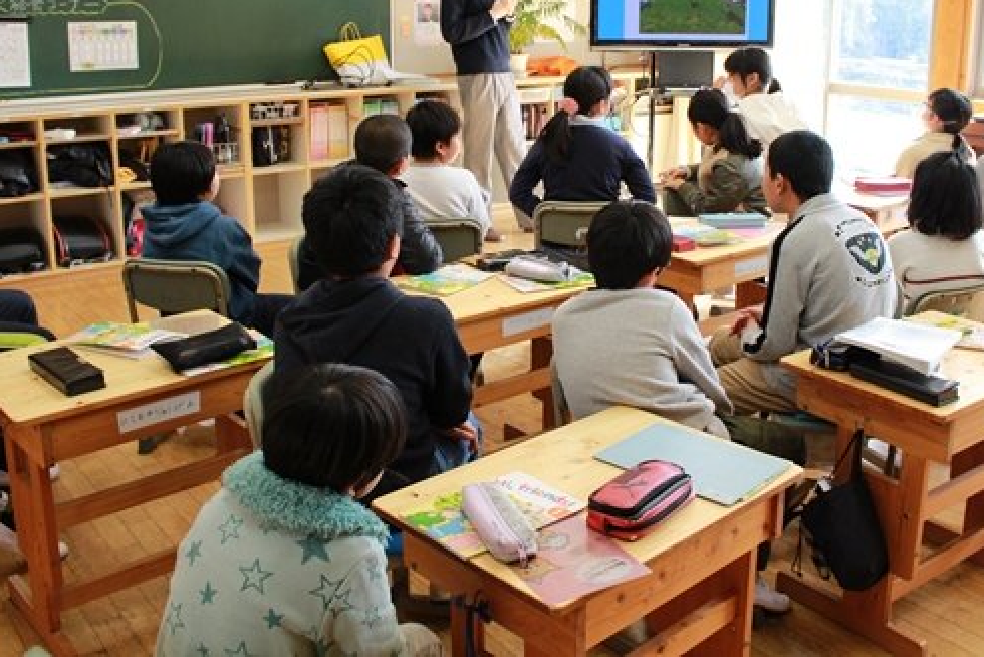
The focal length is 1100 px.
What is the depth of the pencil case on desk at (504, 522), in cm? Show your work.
Endpoints: (470, 484), (526, 562)
Actual size ≈ 16.2 cm
Size in the image = √((526 − 470)² + (562 − 484)²) = 96 px
Distance from the camera = focal length × actual size ÷ size in the image = 1100 × 16.2 ÷ 96 = 185.6 cm
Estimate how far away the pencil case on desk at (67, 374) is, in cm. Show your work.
Endpoints: (37, 351), (97, 390)
Actual size ≈ 16.8 cm
Size in the image = √((97 − 37)² + (390 − 351)²) = 72 px
Distance from the camera = focal length × actual size ÷ size in the image = 1100 × 16.8 ÷ 72 = 256.7 cm
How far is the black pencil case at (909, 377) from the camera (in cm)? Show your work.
Endpoints: (849, 359), (957, 398)
Actual size ≈ 26.9 cm
Size in the image = √((957 − 849)² + (398 − 359)²) = 115 px
Distance from the camera = focal length × actual size ÷ size in the image = 1100 × 26.9 ÷ 115 = 257.3 cm
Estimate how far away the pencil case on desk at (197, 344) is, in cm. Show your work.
Endpoints: (164, 359), (252, 336)
Actual size ≈ 22.3 cm
Size in the image = √((252 − 164)² + (359 − 336)²) = 91 px
Distance from the camera = focal length × actual size ÷ size in the image = 1100 × 22.3 ÷ 91 = 269.6 cm
